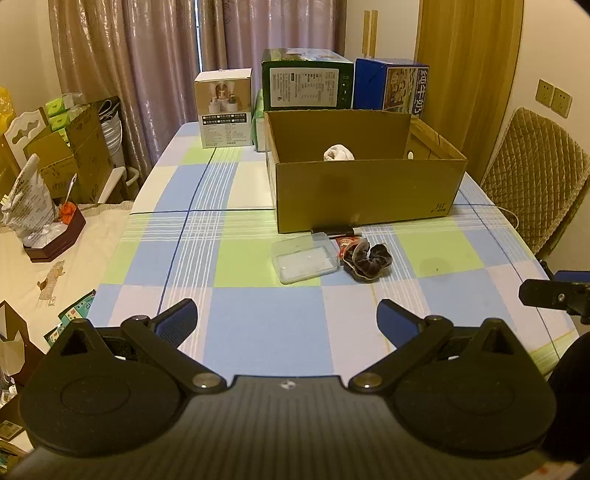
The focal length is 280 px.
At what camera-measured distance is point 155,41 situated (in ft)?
3.755

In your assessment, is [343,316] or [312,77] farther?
[312,77]

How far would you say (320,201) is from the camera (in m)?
0.407

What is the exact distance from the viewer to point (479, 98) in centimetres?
76.7

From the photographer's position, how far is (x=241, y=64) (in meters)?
1.334

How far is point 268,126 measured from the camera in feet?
1.471

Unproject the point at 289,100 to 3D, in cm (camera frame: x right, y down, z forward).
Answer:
(0.4, -29.7, 56.4)

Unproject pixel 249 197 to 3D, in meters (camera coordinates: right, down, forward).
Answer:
(-0.072, -0.069, 0.514)

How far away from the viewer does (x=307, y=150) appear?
572 mm

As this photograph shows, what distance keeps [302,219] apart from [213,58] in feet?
4.413

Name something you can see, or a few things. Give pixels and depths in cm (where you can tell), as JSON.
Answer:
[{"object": "black pen", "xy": [334, 230], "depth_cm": 43.8}, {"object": "clear plastic container", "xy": [305, 257]}, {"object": "red packet", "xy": [345, 244], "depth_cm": 40.5}, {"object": "cardboard box", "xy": [369, 192], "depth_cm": 40.6}, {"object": "dark scrunchie", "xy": [369, 260], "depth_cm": 36.0}]

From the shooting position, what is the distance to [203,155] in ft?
2.087

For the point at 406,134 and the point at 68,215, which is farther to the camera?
the point at 68,215

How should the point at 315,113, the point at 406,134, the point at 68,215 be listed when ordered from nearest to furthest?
1. the point at 315,113
2. the point at 406,134
3. the point at 68,215

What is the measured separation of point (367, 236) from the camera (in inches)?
17.31

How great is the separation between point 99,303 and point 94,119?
118.6cm

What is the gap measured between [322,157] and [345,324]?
1.268 ft

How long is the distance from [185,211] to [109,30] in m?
1.499
